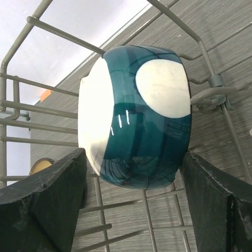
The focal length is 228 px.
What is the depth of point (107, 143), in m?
0.133
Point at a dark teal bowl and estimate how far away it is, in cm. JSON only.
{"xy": [145, 126], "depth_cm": 12.7}
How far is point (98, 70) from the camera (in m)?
0.149
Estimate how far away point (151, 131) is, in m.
0.128
